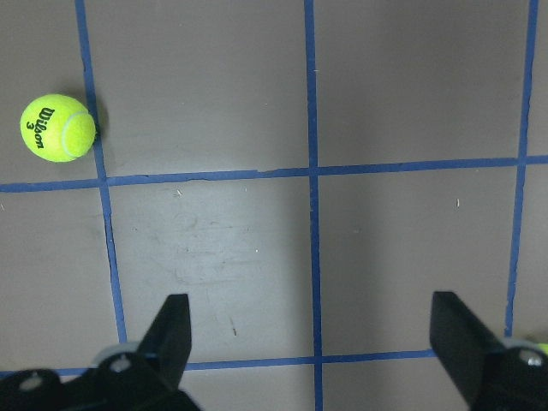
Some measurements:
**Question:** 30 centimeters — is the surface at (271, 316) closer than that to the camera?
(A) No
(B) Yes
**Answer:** A

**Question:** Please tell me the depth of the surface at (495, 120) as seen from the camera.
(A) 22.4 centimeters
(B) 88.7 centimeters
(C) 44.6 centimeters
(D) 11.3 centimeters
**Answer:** C

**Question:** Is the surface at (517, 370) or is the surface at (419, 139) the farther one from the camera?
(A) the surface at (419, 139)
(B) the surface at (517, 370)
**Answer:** A

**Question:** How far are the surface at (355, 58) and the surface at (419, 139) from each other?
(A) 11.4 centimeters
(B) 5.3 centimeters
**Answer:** A

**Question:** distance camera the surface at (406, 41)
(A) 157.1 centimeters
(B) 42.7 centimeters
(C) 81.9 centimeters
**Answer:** B

